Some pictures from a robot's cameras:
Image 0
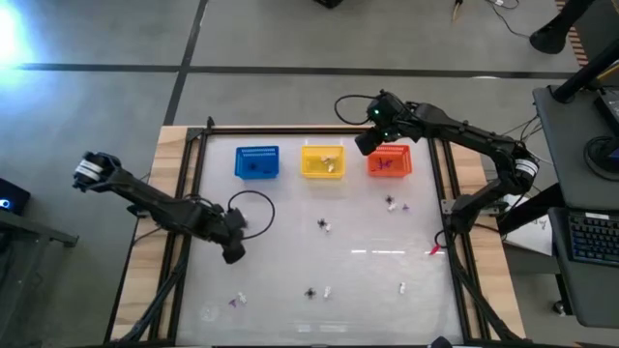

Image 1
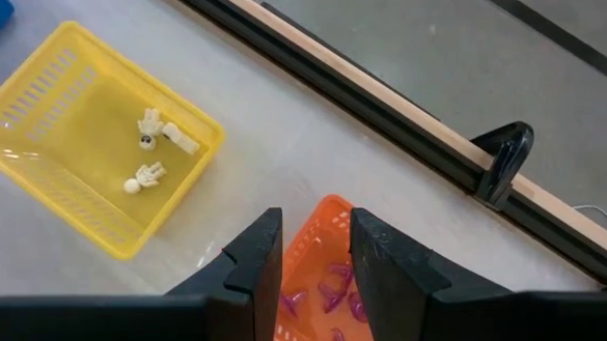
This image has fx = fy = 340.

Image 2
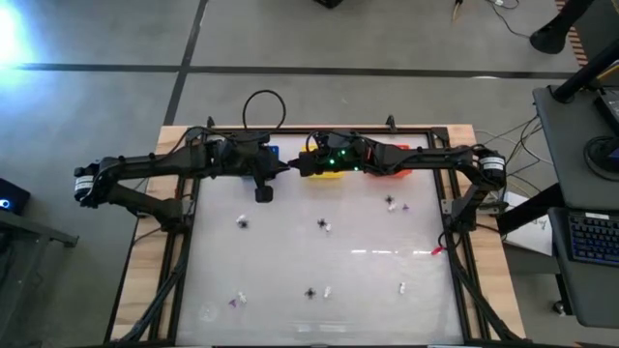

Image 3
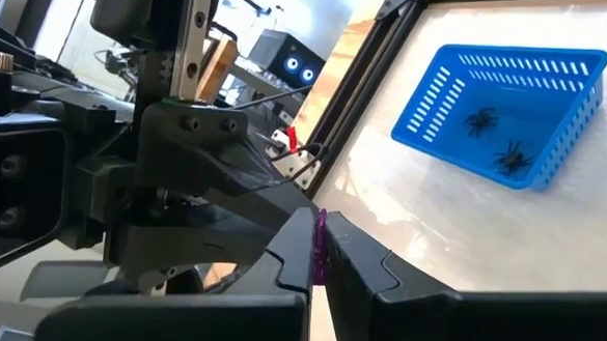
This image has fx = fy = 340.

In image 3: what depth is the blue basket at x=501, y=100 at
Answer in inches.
Looks like 14 in.
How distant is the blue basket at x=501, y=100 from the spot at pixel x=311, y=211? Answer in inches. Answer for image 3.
13 in
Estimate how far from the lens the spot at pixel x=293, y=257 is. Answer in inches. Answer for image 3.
It's roughly 3 in from the lens.
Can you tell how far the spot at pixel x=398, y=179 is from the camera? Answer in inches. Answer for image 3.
Depth: 16 in.
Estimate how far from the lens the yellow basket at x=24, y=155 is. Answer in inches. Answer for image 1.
Roughly 10 in from the viewpoint.
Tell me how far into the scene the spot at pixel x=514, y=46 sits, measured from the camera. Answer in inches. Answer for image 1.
52 in from the camera.
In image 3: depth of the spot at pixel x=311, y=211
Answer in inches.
4 in, roughly.
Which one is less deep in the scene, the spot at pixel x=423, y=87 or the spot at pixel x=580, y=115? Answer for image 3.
Looks like the spot at pixel x=580, y=115.
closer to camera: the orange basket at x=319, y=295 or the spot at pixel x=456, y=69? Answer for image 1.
Looks like the orange basket at x=319, y=295.
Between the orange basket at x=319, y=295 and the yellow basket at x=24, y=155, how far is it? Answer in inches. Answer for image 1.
That's roughly 10 in.
